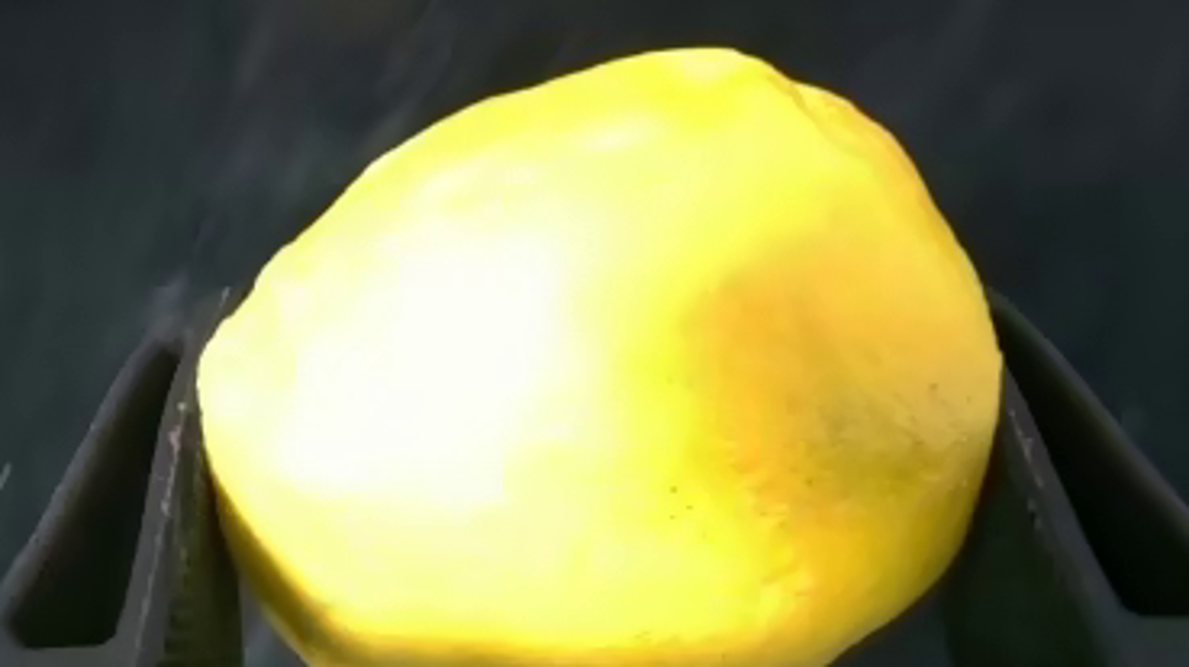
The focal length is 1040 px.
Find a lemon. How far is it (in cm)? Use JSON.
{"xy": [600, 378], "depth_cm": 7.9}
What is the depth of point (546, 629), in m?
0.082
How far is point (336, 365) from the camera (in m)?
0.086
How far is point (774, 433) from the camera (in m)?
0.080
